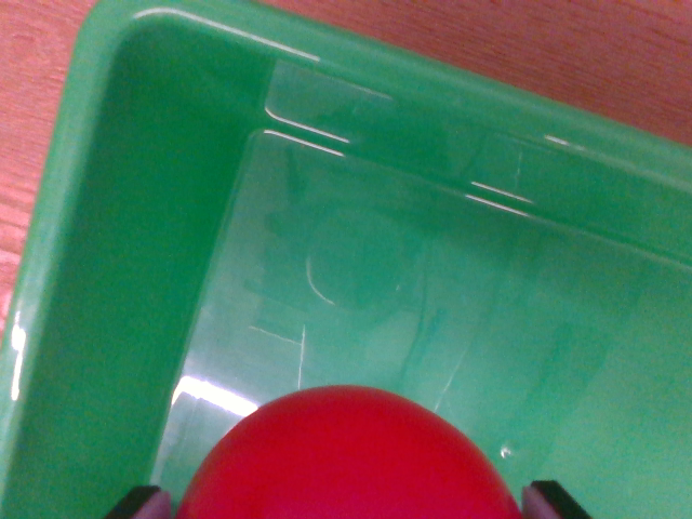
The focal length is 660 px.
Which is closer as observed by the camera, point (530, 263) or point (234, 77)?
point (234, 77)

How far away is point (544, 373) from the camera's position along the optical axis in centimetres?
32.9

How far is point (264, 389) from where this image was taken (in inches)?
13.14

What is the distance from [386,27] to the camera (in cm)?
30.3

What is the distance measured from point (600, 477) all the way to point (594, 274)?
4.19 inches

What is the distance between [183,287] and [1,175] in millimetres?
108

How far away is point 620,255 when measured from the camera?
31.7 cm

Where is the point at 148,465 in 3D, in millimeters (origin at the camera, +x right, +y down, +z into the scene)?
(-104, 102, 341)

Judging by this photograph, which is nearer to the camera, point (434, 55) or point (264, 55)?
point (264, 55)

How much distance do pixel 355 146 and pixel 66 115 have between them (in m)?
0.15

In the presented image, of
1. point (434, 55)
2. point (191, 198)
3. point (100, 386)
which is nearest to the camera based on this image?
point (100, 386)

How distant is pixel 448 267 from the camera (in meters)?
0.32

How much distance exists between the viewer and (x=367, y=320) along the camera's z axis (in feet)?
1.07

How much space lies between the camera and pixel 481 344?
0.33 meters

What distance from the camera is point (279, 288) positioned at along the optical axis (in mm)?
323

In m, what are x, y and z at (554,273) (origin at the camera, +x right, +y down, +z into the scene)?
(0.098, 0.003, 0.319)

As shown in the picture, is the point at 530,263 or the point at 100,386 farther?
the point at 530,263

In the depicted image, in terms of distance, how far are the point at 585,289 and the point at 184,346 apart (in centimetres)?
19.8

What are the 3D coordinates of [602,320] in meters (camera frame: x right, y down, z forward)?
(0.123, 0.026, 0.324)

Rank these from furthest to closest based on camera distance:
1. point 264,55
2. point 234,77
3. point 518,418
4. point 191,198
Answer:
point 518,418, point 191,198, point 234,77, point 264,55

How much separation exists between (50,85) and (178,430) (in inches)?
7.03

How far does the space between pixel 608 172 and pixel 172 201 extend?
0.16m

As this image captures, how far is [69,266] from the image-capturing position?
0.20 m
